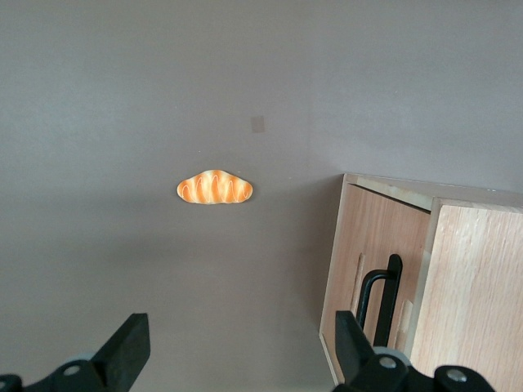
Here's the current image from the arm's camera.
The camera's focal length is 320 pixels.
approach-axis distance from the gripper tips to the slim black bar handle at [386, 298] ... 19 centimeters
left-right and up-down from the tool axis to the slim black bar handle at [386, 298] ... right: 16 centimeters and down: 9 centimeters
